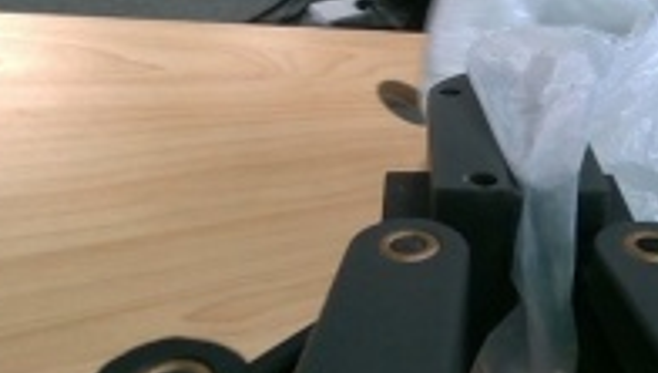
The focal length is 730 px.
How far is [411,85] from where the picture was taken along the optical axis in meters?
0.550

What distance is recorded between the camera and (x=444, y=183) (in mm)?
86

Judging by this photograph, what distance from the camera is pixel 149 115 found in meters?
0.409

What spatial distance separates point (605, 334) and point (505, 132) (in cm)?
3.6

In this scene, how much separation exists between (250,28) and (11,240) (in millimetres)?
243

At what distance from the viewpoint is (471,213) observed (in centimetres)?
8.5

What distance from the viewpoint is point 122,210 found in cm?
35.5

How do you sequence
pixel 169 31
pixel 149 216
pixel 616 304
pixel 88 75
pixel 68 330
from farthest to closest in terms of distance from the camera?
pixel 169 31 → pixel 88 75 → pixel 149 216 → pixel 68 330 → pixel 616 304

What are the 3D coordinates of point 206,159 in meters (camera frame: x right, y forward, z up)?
(-0.063, 0.402, 0.015)

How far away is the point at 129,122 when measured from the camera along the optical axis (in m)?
0.400

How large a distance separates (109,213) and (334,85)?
201 mm

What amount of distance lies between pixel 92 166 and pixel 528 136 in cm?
30.5

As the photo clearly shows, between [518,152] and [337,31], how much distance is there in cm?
48.1

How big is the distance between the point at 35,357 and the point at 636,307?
0.880 ft

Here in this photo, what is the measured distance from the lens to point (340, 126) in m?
0.473

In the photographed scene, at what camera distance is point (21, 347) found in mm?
292

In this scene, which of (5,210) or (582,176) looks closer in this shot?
(582,176)

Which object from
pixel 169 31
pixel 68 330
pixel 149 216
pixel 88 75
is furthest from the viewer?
pixel 169 31

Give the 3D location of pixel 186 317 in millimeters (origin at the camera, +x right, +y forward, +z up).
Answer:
(-59, 327, -56)

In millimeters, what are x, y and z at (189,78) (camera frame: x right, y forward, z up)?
(-80, 447, 64)

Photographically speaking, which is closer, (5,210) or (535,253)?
(535,253)

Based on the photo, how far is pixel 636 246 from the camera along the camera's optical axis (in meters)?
0.074

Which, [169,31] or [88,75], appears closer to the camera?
[88,75]
